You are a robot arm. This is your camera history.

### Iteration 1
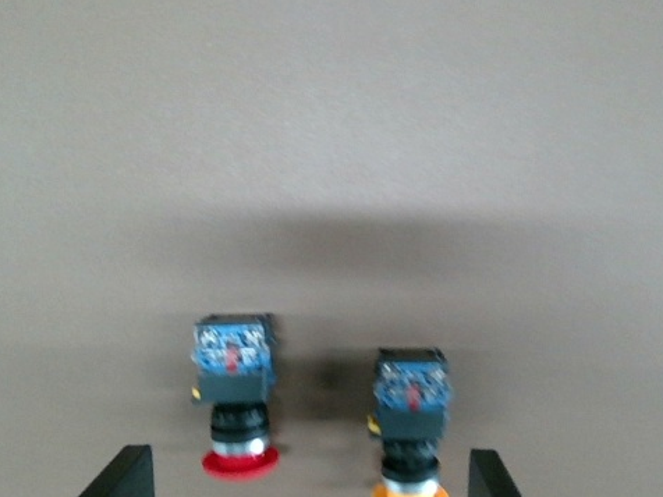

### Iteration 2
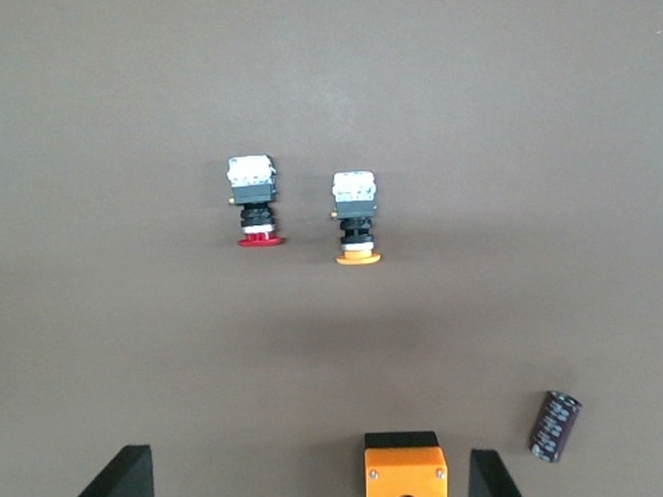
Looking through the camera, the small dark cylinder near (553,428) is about 51 centimeters away.
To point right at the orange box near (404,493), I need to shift 6 centimeters right and 18 centimeters down.
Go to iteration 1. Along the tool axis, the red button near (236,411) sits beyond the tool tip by 10 centimeters.
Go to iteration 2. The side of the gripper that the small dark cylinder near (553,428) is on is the right.
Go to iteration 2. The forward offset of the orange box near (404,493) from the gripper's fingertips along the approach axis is 30 centimeters.
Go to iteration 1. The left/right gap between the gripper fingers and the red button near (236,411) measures 4 centimeters left.
